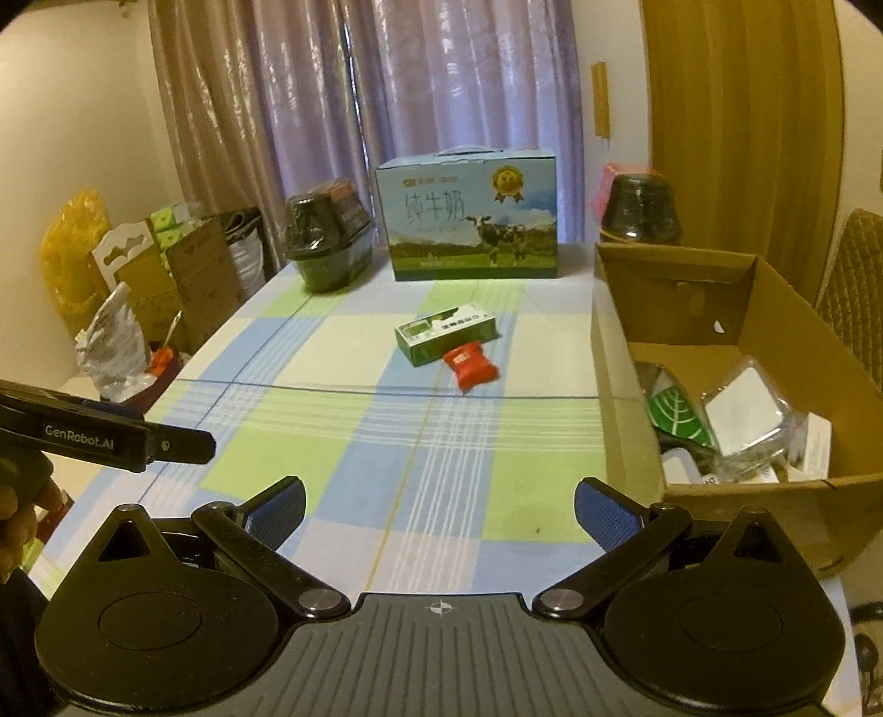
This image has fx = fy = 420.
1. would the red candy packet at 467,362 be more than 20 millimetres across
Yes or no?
Yes.
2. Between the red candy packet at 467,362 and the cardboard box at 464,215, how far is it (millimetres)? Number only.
269
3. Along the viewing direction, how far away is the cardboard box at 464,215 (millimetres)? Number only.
595
